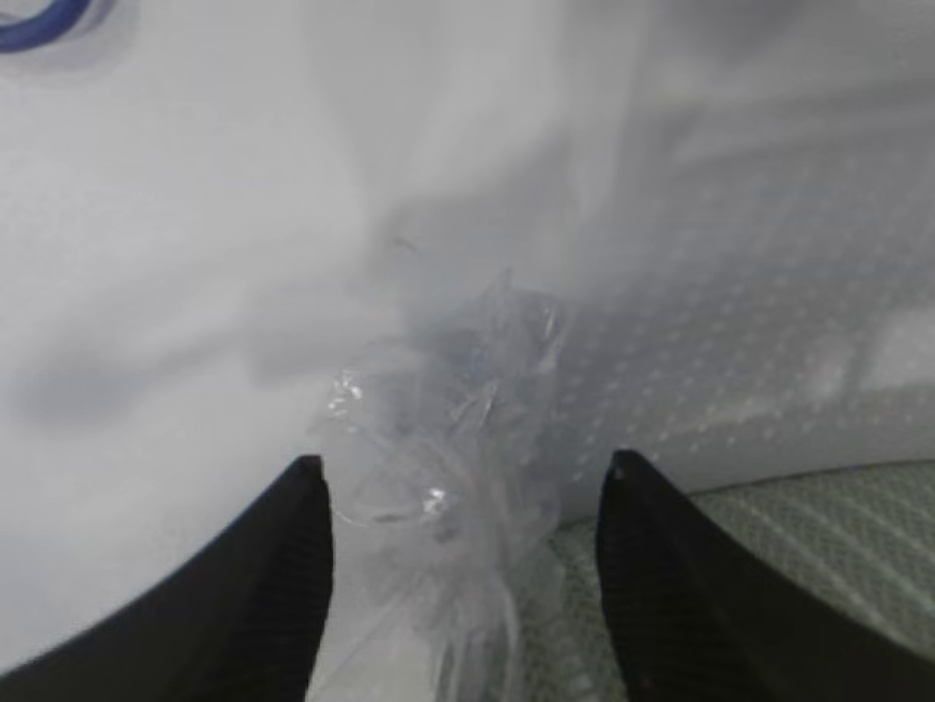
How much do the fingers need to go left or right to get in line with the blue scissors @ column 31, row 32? Left by 7.2 cm.
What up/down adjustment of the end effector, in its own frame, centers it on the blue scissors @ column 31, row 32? Up by 6.7 cm.
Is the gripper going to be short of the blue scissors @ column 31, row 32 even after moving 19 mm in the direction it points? Yep.
